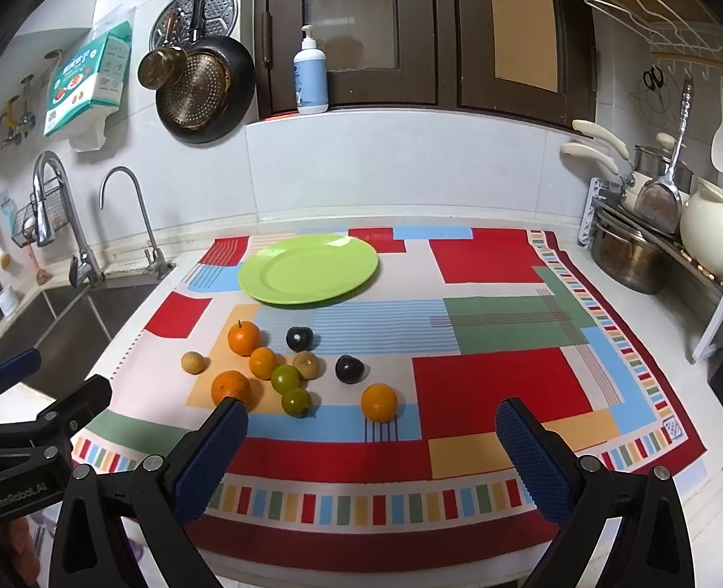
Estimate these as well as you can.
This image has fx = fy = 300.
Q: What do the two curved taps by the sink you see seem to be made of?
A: Shiny metal
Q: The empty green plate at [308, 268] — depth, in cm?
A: 47.9 cm
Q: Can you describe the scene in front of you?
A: I'm facing a kitchen counter covered with a colourful patchwork-style cloth, with an empty green plate and a group of round orange, green, brown and dark fruit-like items on it. There is a sink with two taps on the left, and pots and utensils on a rack on the right. Pans hang on the tiled wall, and dark-framed cabinets or windows are at the back.
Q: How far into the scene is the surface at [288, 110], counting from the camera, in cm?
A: 52.0 cm
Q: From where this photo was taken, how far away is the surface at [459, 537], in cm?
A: 15.4 cm
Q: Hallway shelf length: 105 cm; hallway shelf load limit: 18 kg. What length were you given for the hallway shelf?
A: The hallway shelf is 105 cm long.
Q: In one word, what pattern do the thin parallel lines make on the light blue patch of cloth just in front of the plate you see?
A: Stripes
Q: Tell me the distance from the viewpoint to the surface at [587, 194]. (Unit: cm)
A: 51.1 cm
